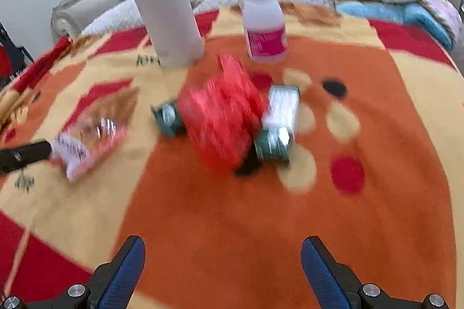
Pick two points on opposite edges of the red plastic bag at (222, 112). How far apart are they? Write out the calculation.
Physical size ~ 5.4 cm
Edges: (199, 89), (251, 143)
Apparent size = sqrt((251 - 199)**2 + (143 - 89)**2) = 75 px
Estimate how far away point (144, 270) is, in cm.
15.7
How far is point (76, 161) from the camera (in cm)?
20.6
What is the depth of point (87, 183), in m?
0.218
